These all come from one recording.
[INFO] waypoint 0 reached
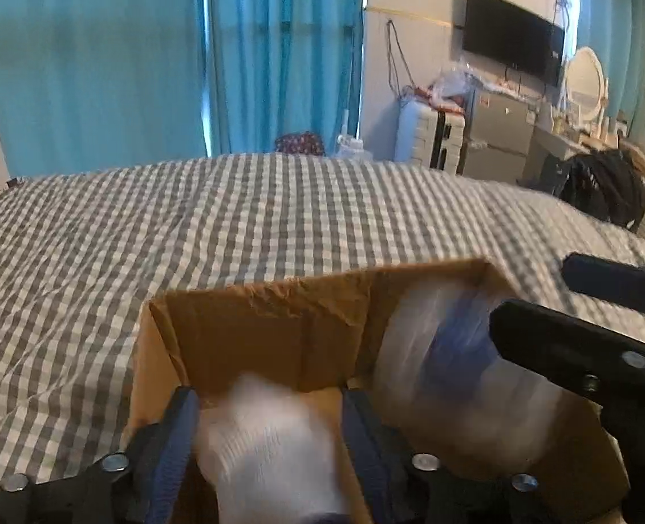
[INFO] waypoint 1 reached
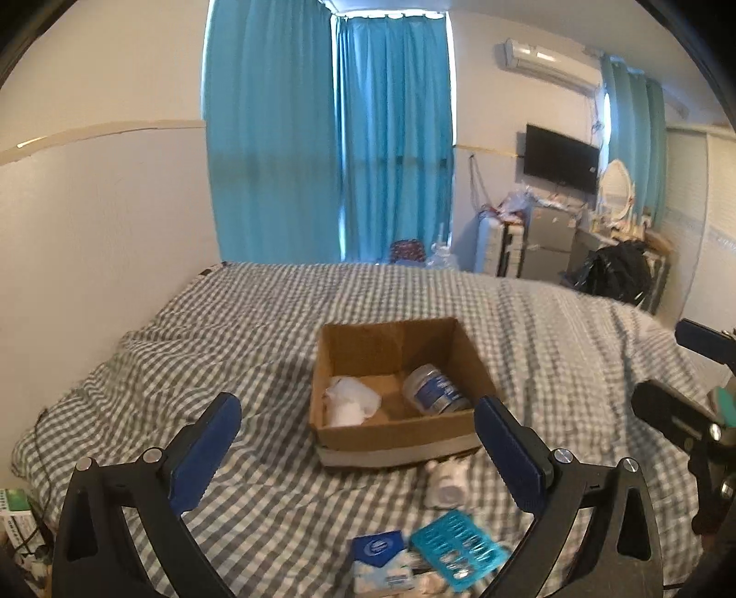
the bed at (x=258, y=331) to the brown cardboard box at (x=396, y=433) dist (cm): 37
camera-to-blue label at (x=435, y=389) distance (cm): 34
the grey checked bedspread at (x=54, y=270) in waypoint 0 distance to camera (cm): 29
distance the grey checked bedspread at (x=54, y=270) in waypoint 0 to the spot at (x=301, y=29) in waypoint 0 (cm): 193
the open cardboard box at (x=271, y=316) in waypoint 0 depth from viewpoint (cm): 18
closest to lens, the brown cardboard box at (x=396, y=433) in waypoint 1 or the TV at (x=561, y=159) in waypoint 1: brown cardboard box
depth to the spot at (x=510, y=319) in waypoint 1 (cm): 53
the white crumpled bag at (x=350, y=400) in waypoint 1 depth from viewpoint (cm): 33
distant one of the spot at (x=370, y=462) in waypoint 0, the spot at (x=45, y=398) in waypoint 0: spot at (x=45, y=398) in waypoint 0
